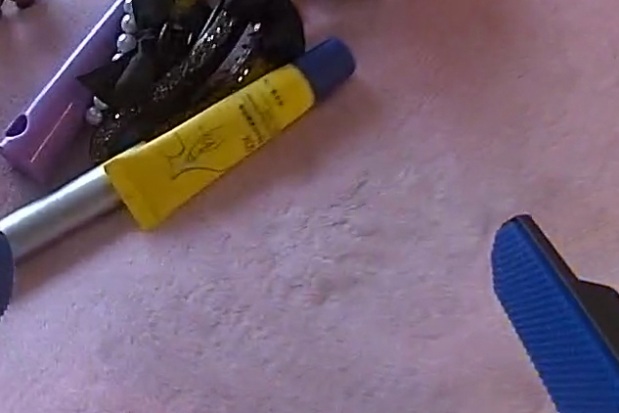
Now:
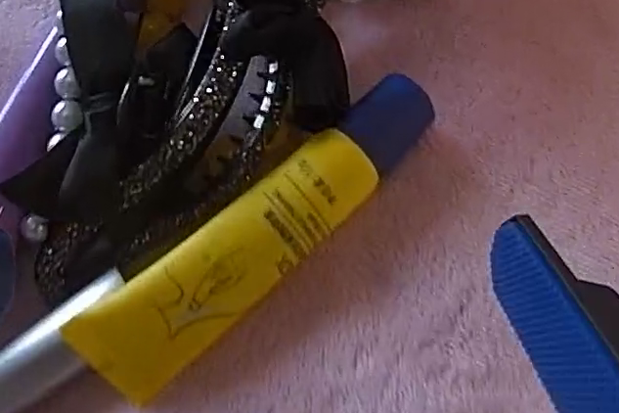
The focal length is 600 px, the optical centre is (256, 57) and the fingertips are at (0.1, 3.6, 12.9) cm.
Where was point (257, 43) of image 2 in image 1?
[246, 8]
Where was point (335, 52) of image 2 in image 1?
[298, 24]
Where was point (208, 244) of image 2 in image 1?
[202, 121]
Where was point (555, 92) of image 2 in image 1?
[444, 62]
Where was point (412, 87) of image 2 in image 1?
[342, 47]
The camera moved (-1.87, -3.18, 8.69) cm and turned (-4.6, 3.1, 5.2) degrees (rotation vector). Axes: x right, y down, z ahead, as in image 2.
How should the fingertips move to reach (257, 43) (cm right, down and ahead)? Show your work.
Same point in image 1: (246, 8)
Lens distortion: small
With the camera's turn undone = (246, 8) rotated by (4.6, -3.1, -5.2) degrees = (207, -38)
Disparity in y = -38 - 43 = -81 px
Pixels from centre = -38 - 57 = -95 px
Depth = (focal length × move down - pixels from centre × move ahead) / disparity = (600 × (-3.18) - (-95) × 8.69) / (-81) = (-1908 - (-825.55)) / (-81) = -1082.45 / (-81) = 13.4 cm
Right of the camera = (x - centre x) × depth / focal length = (257 - 256) × 13.4 / 600 = 0.0 cm
Down from the camera = (y - centre y) × depth / focal length = (43 - 57) × 13.4 / 600 = -0.3 cm
Offset = (right, down, depth) - fingertips = (0.0, -0.3, 13.4) - (0.1, 3.6, 12.9) = (-0.1, -3.9, 0.5) cm
Between the fingers? no
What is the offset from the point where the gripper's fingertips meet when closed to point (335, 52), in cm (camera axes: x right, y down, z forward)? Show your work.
Same point in image 1: (298, 24)
Lens distortion: small
With the camera's turn undone = (298, 24) rotated by (4.6, -3.1, -5.2) degrees = (260, -27)
Disparity in y = -27 - 52 = -79 px
Pixels from centre = -27 - 57 = -84 px
Depth = (focal length × move down - pixels from centre × move ahead) / disparity = (600 × (-3.18) - (-84) × 8.69) / (-79) = (-1908 - (-729.96)) / (-79) = -1178.04 / (-79) = 14.9 cm
Right of the camera = (x - centre x) × depth / focal length = (335 - 256) × 14.9 / 600 = 2.0 cm
Down from the camera = (y - centre y) × depth / focal length = (52 - 57) × 14.9 / 600 = -0.1 cm
Offset = (right, down, depth) - fingertips = (2.0, -0.1, 14.9) - (0.1, 3.6, 12.9) = (1.9, -3.7, 2.0) cm
Between the fingers? no
